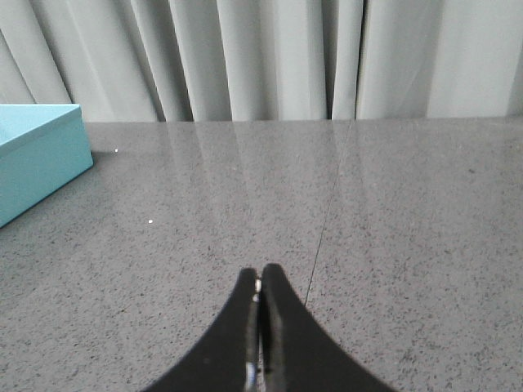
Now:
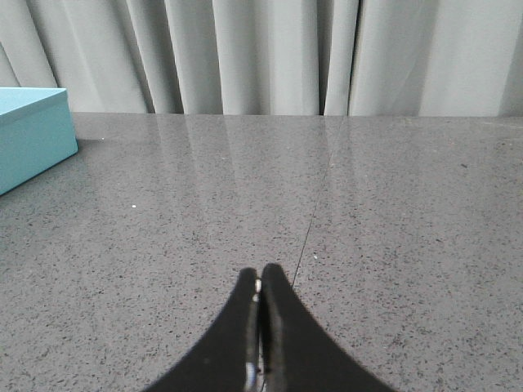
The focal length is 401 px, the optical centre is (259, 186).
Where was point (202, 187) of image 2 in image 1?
[214, 199]
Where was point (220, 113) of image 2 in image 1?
[229, 119]
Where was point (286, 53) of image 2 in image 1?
[292, 60]
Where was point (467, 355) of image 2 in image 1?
[475, 370]
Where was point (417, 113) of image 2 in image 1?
[424, 116]
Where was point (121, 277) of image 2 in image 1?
[142, 295]
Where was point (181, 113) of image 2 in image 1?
[191, 120]
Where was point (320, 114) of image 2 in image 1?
[328, 119]
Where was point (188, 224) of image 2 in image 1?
[203, 239]
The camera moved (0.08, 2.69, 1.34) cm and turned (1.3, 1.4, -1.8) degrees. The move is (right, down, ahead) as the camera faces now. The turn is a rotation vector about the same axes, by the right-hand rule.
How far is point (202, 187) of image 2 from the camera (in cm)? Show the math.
In image 1: (214, 199)
Lens distortion: small
Corrected for the turn = (214, 199) rotated by (-1.3, -1.4, 1.8) degrees = (203, 207)
Shift in y = 207 − 187 = 20 px
Pixels from centre = 207 − 186 = 21 px
Depth = (focal length × move down − pixels from centre × move ahead) ÷ shift = (401 × 2.69 − 21 × 1.34) ÷ 20 = (1078.69 − 28.14) ÷ 20 = 1050.55 ÷ 20 = 52.5 cm
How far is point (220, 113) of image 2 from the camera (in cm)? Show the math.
In image 1: (229, 119)
Lens distortion: small
Corrected for the turn = (229, 119) rotated by (-1.3, -1.4, 1.8) degrees = (221, 127)
Shift in y = 127 − 113 = 14 px
Pixels from centre = 127 − 186 = -59 px
Depth = (focal length × move down − pixels from centre × move ahead) ÷ shift = (401 × 2.69 − (-59) × 1.34) ÷ 14 = (1078.69 − (-79.06)) ÷ 14 = 1157.75 ÷ 14 = 82.7 cm
